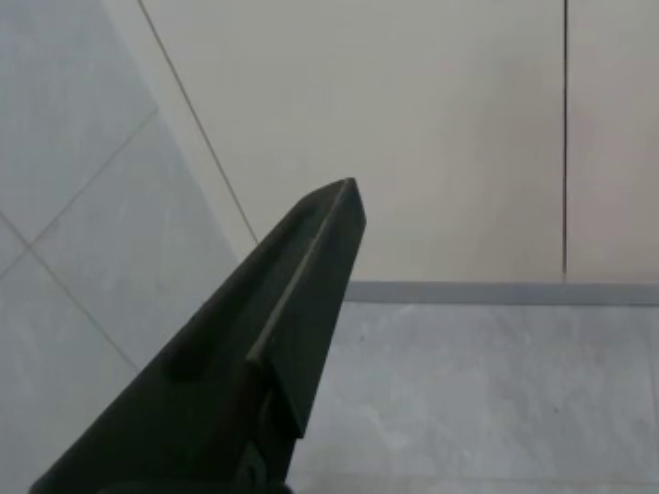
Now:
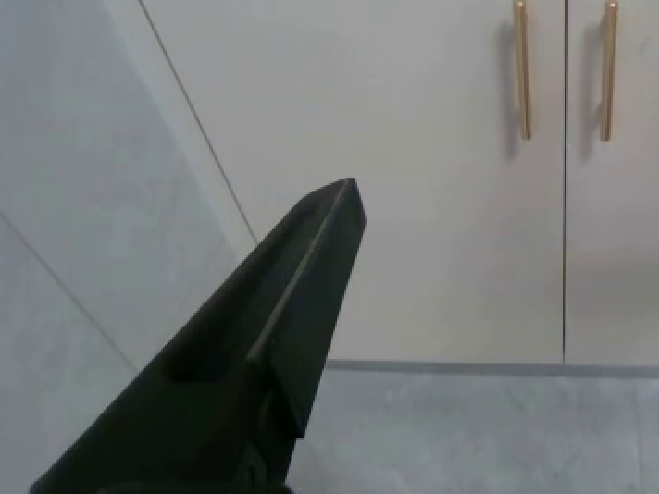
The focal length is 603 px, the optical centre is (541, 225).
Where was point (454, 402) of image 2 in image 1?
[439, 333]
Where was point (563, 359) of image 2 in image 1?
[565, 278]
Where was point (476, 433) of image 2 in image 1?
[464, 366]
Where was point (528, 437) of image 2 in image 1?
[523, 369]
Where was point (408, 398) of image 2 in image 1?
[386, 329]
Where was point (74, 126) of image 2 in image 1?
out of view
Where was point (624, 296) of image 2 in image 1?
[635, 188]
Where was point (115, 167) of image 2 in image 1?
out of view
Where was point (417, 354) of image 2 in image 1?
[394, 270]
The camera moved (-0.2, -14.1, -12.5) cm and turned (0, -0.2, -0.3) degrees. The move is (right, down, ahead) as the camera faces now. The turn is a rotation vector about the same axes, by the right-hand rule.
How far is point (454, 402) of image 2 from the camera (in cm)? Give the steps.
Match in image 1: (439, 333)
Lens distortion: small
Without the rotation = (439, 333) rotated by (0, 0.2, 0.3) degrees = (441, 332)
Shift in y = 332 - 402 = -70 px
Pixels from centre = 332 - 225 = 107 px
Depth = (focal length × move down - pixels from centre × move ahead) / shift = (603 × (-14.1) - 107 × (-12.5)) / (-70) = (-8502.3 - (-1337.5)) / (-70) = -7164.8 / (-70) = 102.4 cm
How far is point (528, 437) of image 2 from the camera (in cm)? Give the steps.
Match in image 1: (523, 369)
Lens distortion: small
Without the rotation = (523, 369) rotated by (0, 0.2, 0.3) degrees = (524, 369)
Shift in y = 369 - 437 = -68 px
Pixels from centre = 369 - 225 = 144 px
Depth = (focal length × move down - pixels from centre × move ahead) / shift = (603 × (-14.1) - 144 × (-12.5)) / (-68) = (-8502.3 - (-1800)) / (-68) = -6702.3 / (-68) = 98.6 cm
